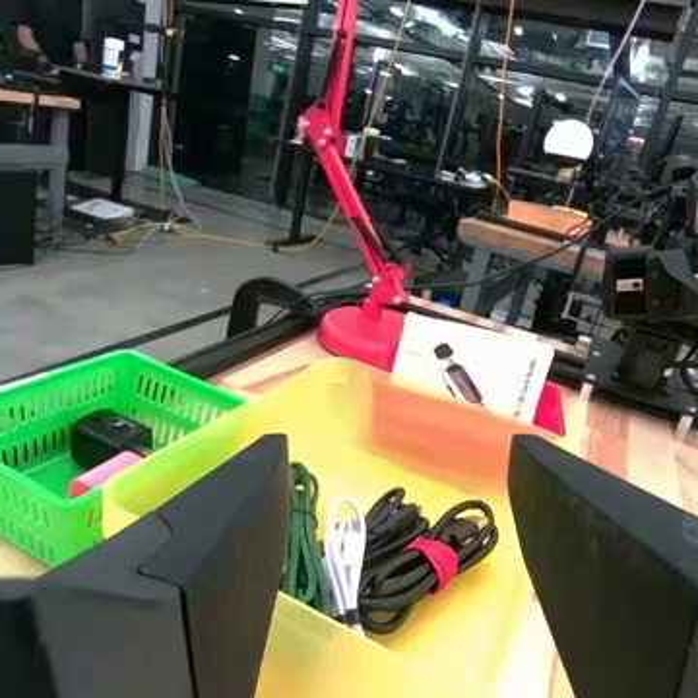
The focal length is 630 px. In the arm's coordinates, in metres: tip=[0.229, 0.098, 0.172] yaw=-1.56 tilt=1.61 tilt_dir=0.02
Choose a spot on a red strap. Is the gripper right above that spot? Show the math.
Red strap: pixel (437, 565)
Spot straight below the gripper: below the picture
Gap right in the picture ≈ 0.070 m
Gap up in the picture ≈ 0.191 m
Picture right, in the arm's axes = (cos(yaw), sin(yaw)) = (cos(-1.56), sin(-1.56)) = (0.011, -1.000)
Picture up, in the arm's axes = (-sin(yaw), cos(yaw)) = (1.000, 0.011)
Move = gap right × picture right + gap up × picture up = 0.070 × (0.011, -1.000) + 0.191 × (1.000, 0.011) = (0.192, -0.068) m
Goal = tip + move = (0.229, 0.098) + (0.192, -0.068) = (0.421, 0.030) m
Distance to move = √(0.192² + (-0.068)²) = 0.204 m
Lined up (within 0.02 m)? 0.204 ≥ 0.02, so no
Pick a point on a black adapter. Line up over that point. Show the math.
Black adapter: pixel (111, 427)
Spot straight below the gripper: below the picture
Gap right in the picture ≈ -0.132 m
Gap up in the picture ≈ 0.257 m
Picture right, in the arm's axes = (cos(yaw), sin(yaw)) = (cos(-1.56), sin(-1.56)) = (0.011, -1.000)
Picture up, in the arm's axes = (-sin(yaw), cos(yaw)) = (1.000, 0.011)
Move = gap right × picture right + gap up × picture up = -0.132 × (0.011, -1.000) + 0.257 × (1.000, 0.011) = (0.256, 0.135) m
Goal = tip + move = (0.229, 0.098) + (0.256, 0.135) = (0.485, 0.233) m
Distance to move = √(0.256² + 0.135²) = 0.289 m
Lined up to begin with (within 0.02 m)? 0.289 ≥ 0.02, so no
